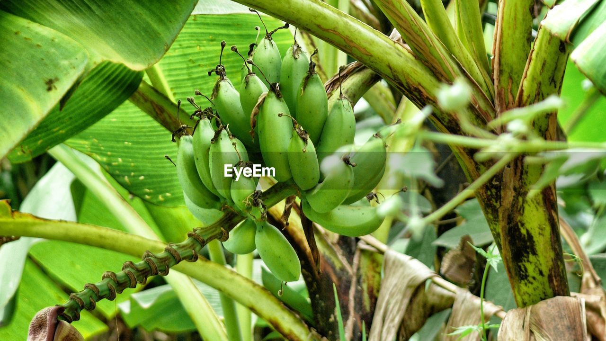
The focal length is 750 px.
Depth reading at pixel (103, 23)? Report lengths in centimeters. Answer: 99.9cm
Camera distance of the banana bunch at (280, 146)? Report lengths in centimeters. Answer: 94.1cm
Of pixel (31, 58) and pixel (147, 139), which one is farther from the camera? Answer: Pixel (147, 139)
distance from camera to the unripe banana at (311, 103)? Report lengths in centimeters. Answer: 96.1cm
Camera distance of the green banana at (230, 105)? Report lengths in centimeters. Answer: 100.2cm
